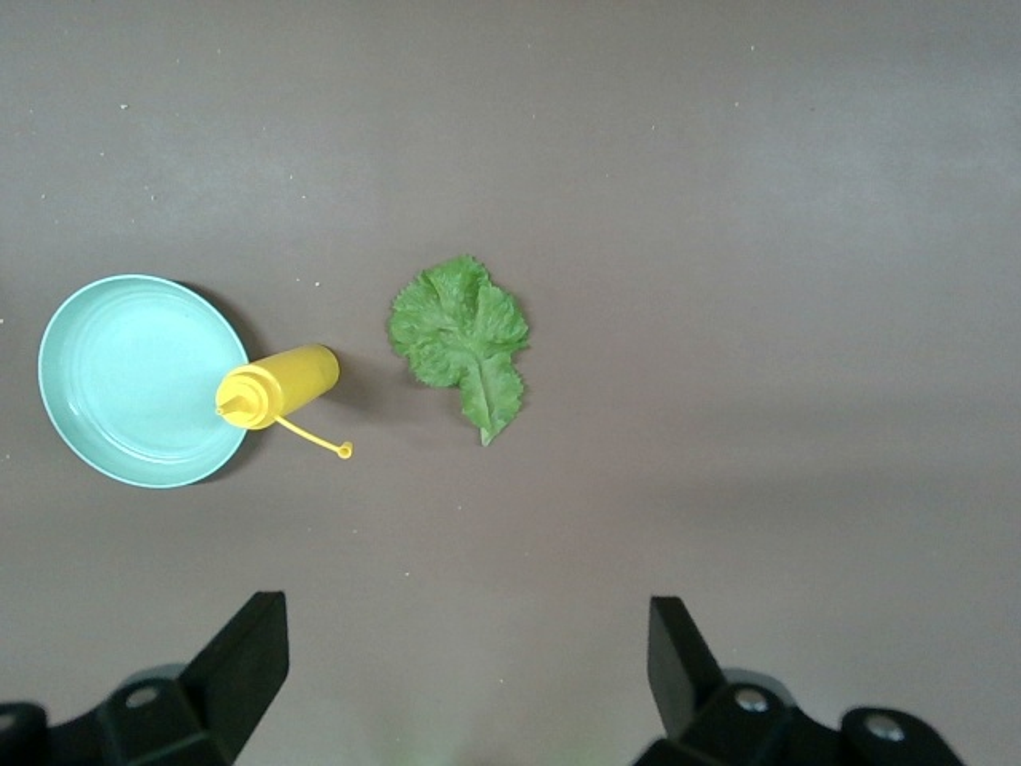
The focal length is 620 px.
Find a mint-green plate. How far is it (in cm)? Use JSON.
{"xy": [137, 379], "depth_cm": 57.9}
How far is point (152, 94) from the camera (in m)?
0.535
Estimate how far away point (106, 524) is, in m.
0.614
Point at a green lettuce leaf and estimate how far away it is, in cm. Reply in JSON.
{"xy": [463, 343], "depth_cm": 55.6}
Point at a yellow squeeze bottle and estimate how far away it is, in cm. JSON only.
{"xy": [281, 383], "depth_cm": 44.7}
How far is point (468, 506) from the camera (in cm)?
59.9
